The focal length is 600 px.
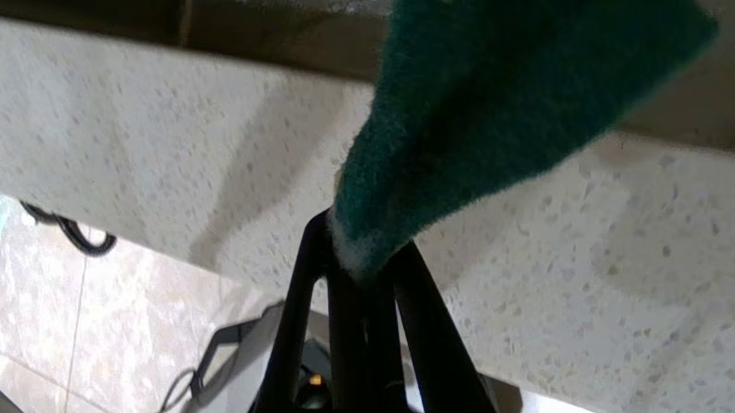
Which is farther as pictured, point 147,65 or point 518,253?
point 147,65

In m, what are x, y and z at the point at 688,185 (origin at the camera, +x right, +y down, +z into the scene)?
(0.105, -0.007, 0.211)

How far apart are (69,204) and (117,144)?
49 millimetres

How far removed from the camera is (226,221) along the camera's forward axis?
0.912ft

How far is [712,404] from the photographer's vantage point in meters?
0.209

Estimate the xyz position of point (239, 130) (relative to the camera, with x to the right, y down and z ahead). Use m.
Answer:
(-0.060, -0.035, 0.274)

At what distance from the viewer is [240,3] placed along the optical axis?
1.674ft

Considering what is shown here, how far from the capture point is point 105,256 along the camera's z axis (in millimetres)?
1400

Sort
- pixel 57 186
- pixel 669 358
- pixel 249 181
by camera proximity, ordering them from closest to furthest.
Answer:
pixel 669 358 < pixel 249 181 < pixel 57 186

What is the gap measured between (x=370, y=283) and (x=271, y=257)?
0.167 meters

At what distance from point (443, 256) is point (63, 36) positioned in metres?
0.234

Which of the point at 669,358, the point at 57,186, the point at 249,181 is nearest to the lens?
the point at 669,358

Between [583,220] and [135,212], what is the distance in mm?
210

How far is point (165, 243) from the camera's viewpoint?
0.956 ft

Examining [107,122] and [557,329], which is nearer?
[557,329]

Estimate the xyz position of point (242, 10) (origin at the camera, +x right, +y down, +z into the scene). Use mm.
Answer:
(-107, -165, 509)

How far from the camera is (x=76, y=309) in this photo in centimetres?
144.3

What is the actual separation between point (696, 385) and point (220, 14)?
1.479ft

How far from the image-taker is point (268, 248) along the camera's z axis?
27.0 centimetres

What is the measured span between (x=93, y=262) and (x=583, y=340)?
141.8 centimetres

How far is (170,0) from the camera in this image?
0.518m

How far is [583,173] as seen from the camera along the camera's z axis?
0.223m
